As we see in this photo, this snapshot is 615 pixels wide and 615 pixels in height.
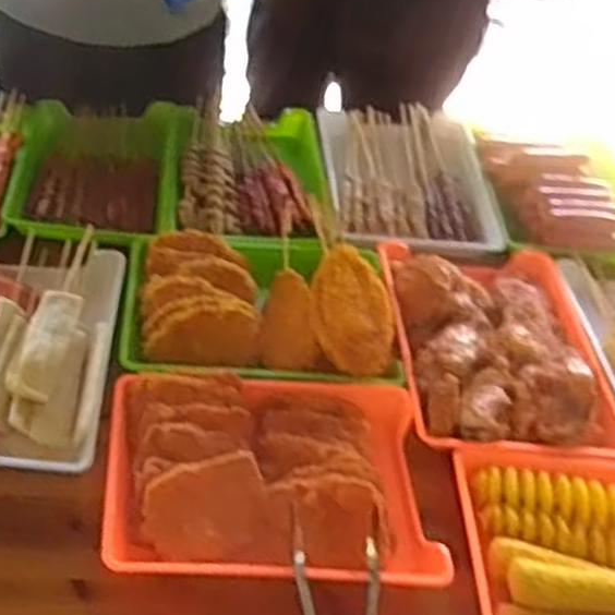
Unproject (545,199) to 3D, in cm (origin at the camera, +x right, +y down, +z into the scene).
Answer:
(29.8, -14.3, 114.4)

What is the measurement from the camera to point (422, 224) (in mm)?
1140

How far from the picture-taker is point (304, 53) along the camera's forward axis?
1.353m

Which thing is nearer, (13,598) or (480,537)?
(13,598)

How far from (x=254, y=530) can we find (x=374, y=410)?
7.32 inches

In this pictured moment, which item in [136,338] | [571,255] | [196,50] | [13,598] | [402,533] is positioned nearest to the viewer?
[13,598]

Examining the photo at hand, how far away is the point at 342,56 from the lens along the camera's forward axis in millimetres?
1383

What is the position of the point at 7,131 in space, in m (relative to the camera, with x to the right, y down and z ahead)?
(-0.420, -0.246, 1.114)

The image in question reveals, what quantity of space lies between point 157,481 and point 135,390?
0.339 ft

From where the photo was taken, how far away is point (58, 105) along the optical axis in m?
1.207

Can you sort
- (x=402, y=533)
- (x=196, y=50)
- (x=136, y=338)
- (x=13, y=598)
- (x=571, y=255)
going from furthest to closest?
1. (x=196, y=50)
2. (x=571, y=255)
3. (x=136, y=338)
4. (x=402, y=533)
5. (x=13, y=598)

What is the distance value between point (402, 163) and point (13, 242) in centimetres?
56.0

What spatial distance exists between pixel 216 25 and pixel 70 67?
9.10 inches

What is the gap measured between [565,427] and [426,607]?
0.744ft

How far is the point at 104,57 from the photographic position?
1.184 metres

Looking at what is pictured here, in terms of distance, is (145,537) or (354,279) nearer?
(145,537)

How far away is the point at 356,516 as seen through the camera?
79.7 centimetres

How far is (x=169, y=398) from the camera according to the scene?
32.77 inches

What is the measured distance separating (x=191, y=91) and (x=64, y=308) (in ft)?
1.664

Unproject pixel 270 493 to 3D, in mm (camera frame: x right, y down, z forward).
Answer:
(-36, 167, 788)

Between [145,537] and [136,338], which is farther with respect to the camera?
[136,338]

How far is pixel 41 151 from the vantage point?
1126mm

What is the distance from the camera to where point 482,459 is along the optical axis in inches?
33.95
